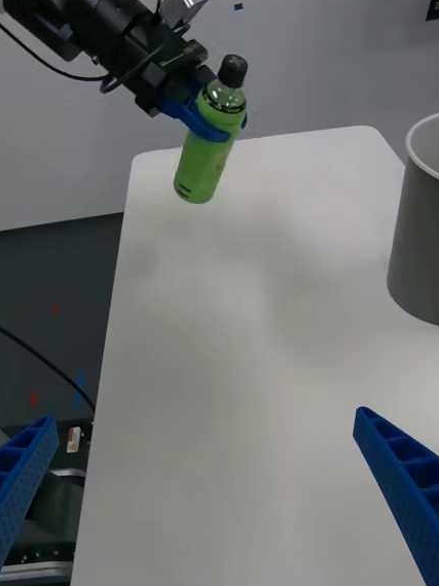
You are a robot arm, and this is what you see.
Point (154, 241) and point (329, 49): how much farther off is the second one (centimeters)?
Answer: The camera's distance to point (329, 49) is greater than its distance to point (154, 241) by 90.1cm.
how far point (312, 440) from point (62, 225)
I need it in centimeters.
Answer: Measured in 3D, the distance from point (312, 440) to point (62, 225) is 184.2cm.
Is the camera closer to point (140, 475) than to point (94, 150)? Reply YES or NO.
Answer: YES
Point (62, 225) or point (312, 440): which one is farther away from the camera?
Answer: Of the pair point (62, 225) and point (312, 440), the one farther out is point (62, 225).
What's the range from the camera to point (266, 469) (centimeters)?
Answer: From where the picture was taken, point (266, 469) is about 42.8cm away.
